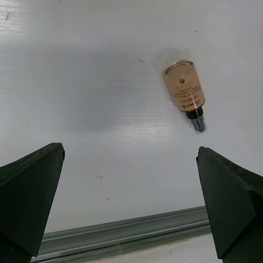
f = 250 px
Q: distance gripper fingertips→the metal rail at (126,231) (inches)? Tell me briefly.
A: About 11.6 in straight-line.
